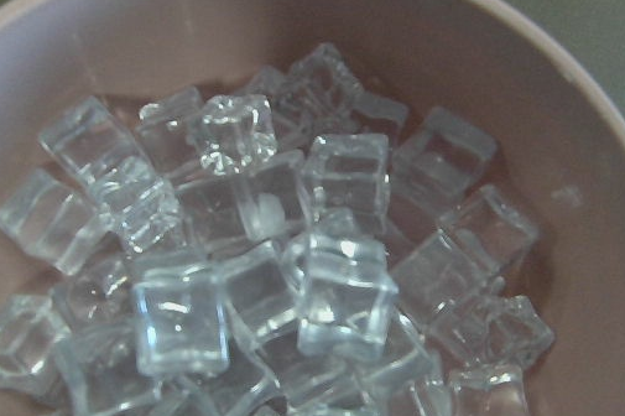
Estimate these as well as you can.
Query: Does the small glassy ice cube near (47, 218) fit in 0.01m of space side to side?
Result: No.
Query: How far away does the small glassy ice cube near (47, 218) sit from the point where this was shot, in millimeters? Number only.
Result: 171
